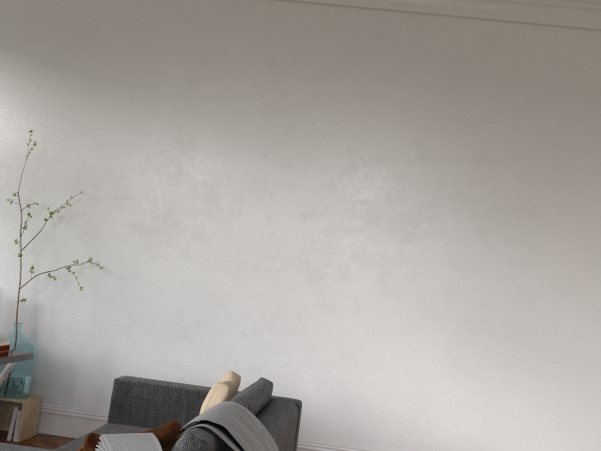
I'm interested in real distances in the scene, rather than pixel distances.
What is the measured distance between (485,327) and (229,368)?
78.8 inches

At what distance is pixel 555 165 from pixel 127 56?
3514 mm

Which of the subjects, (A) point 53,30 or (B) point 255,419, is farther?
(A) point 53,30

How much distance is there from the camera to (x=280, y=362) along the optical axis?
21.2 feet

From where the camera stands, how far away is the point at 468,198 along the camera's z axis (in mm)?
6468

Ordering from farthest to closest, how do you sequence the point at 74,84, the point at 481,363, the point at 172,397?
the point at 74,84 → the point at 481,363 → the point at 172,397

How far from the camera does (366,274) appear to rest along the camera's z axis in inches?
255

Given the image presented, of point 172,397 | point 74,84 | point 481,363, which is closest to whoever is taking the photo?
point 172,397

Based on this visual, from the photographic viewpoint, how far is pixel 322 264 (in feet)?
21.4

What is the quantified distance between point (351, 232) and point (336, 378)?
1.14 m

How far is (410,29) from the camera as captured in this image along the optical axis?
6620mm

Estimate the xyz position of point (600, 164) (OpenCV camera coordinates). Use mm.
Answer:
(2309, -470, 6408)

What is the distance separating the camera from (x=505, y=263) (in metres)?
6.40

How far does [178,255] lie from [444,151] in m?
2.25

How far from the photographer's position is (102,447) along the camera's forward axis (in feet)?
10.0

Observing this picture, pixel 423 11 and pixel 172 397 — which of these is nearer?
pixel 172 397

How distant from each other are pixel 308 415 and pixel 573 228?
2.49 meters

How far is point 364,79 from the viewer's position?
662cm

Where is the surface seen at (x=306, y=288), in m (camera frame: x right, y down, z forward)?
(0.04, 0.49, 6.51)

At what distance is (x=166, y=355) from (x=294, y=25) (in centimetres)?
281

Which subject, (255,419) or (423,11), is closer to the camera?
(255,419)

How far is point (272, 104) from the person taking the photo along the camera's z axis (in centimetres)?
666

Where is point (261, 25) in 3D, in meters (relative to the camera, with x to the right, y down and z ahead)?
(-0.31, -1.61, 6.73)
